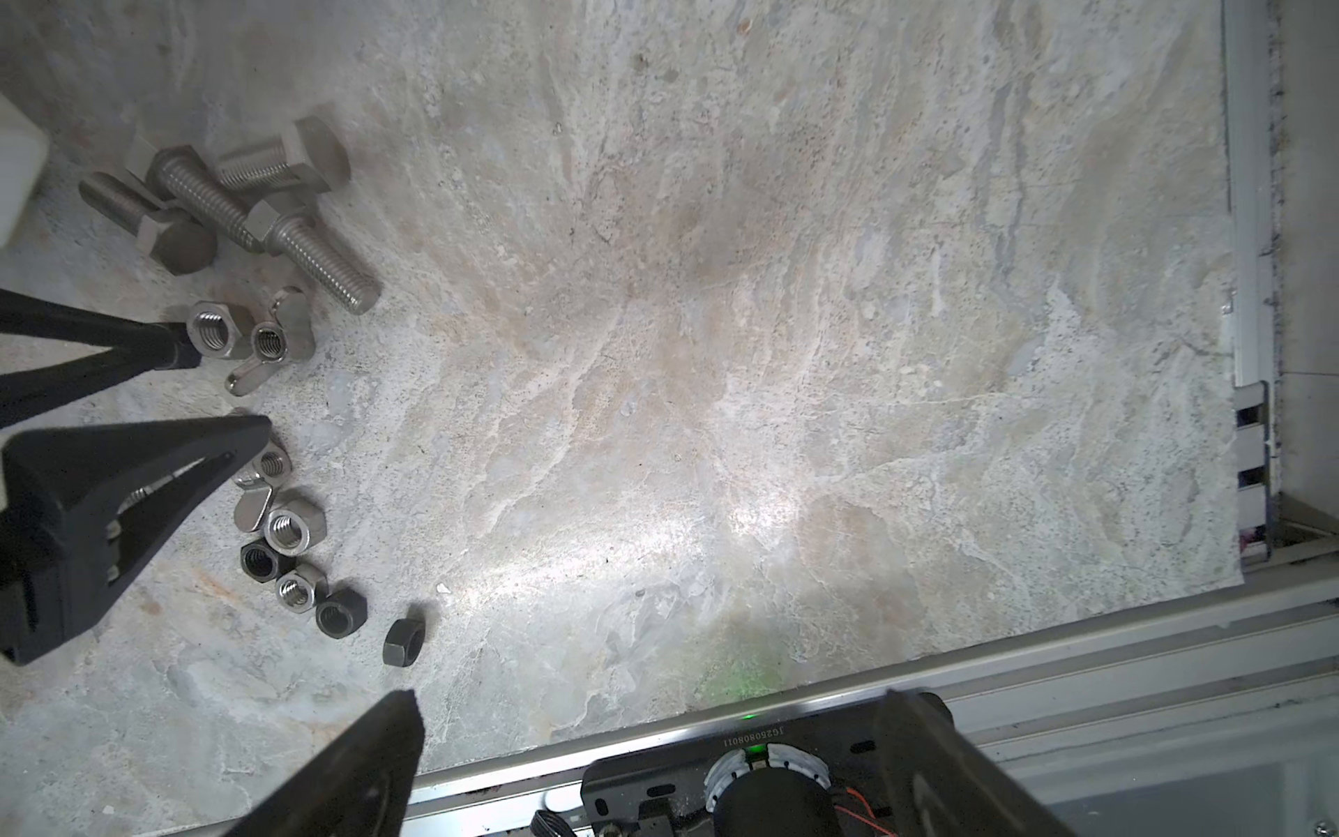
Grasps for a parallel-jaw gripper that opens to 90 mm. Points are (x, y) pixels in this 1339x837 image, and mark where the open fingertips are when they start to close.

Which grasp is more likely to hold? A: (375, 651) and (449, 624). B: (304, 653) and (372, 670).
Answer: A

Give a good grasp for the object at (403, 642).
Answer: [[379, 631], [441, 639]]

